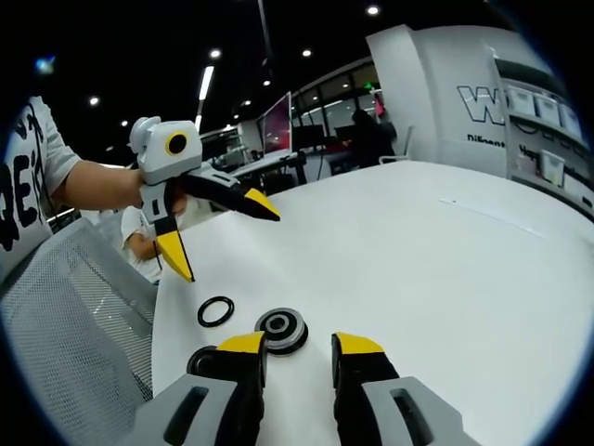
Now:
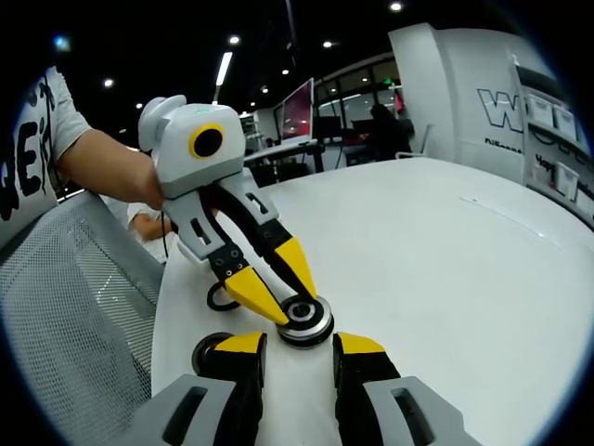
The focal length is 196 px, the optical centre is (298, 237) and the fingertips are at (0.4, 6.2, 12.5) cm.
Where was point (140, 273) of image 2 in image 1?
[134, 293]
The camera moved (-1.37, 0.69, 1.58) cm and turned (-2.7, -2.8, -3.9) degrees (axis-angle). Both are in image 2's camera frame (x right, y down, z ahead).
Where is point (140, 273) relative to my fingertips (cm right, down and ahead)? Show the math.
Match in image 1: (134, 293)
Lens distortion: too large to triangulate
Estimated depth ≈ 21.4 cm
Right of the camera ≈ -23.1 cm
Down from the camera ≈ 5.3 cm
Offset = (right, down, depth) − fingertips = (-23.1, 5.3, 21.4) − (0.4, 6.2, 12.5) = (-23.5, -0.9, 8.9) cm
Between the fingers? no
